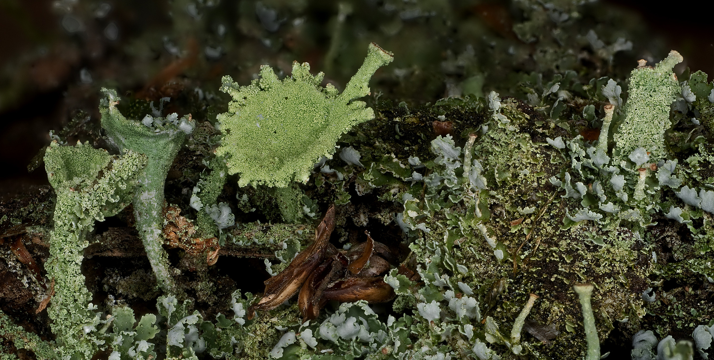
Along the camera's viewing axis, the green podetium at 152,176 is 2 in out.
